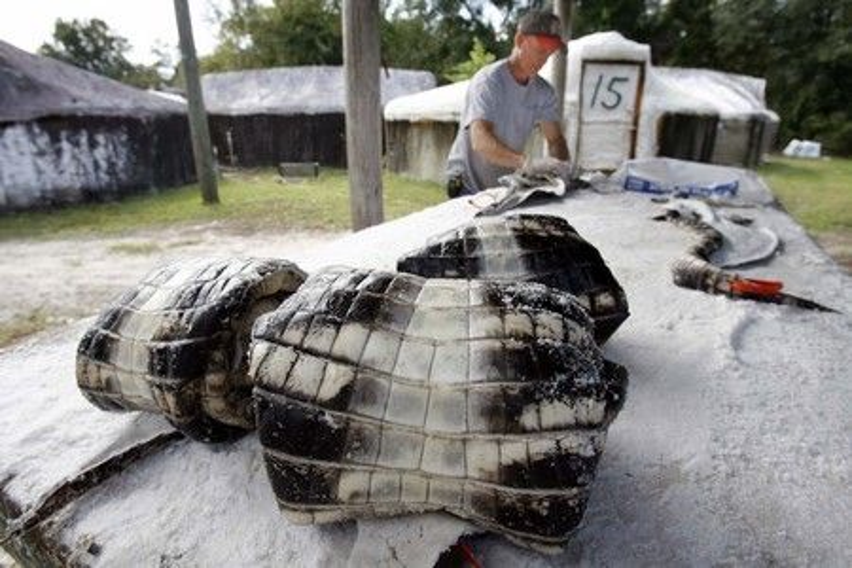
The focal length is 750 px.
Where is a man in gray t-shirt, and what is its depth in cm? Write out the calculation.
Location: (508, 110)
Edges: (466, 194), (553, 14)
Apparent span = sqrt((553 - 466)^2 + (194 - 14)^2) = 200 px
Physical span ≈ 79.8 cm
Depth = focal length * physical span / apparent span = 750 * 79.8 / 200 = 299.2 cm
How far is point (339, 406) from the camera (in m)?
1.64
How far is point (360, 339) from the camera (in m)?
1.66
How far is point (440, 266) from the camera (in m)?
1.92
